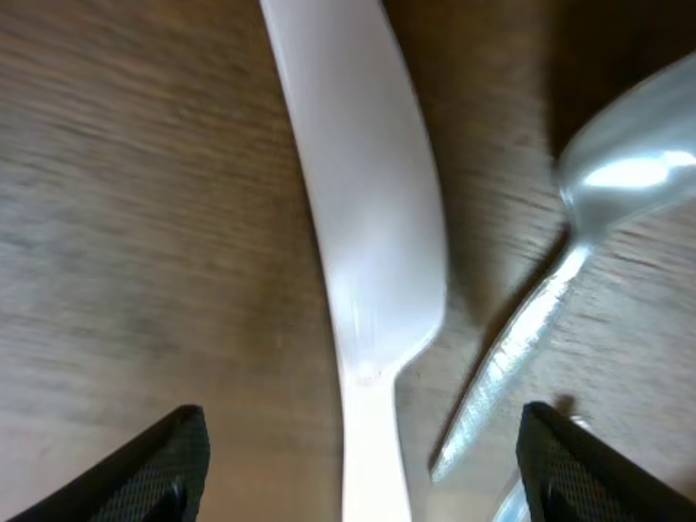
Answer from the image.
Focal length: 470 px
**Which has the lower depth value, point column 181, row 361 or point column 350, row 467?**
point column 181, row 361

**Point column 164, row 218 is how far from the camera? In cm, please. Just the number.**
8.0

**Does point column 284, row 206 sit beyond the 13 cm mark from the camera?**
no

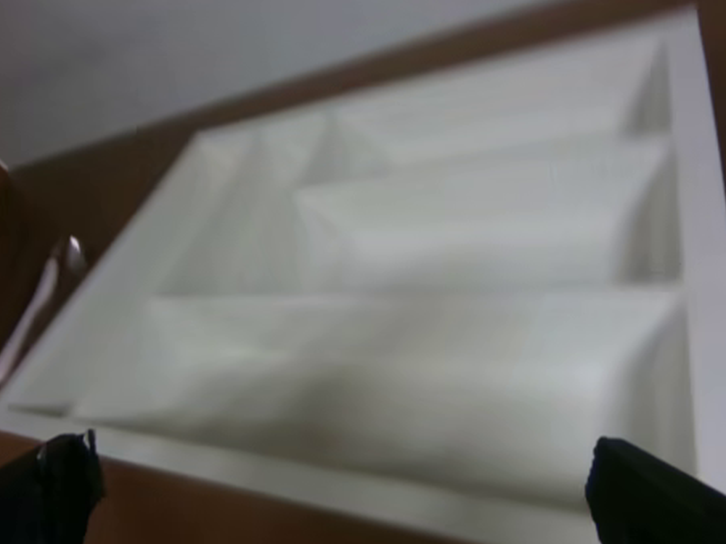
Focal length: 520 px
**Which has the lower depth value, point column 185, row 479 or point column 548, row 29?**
point column 185, row 479

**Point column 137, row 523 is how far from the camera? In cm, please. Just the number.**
29.9

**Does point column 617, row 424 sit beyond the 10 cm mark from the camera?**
yes

